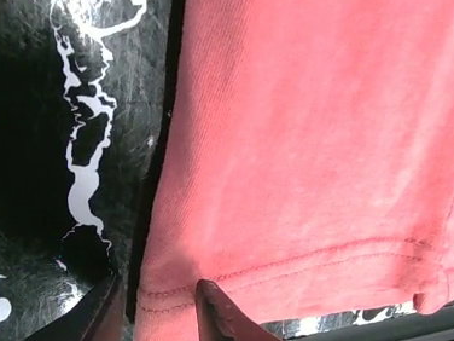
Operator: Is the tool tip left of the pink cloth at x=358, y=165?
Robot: Yes.
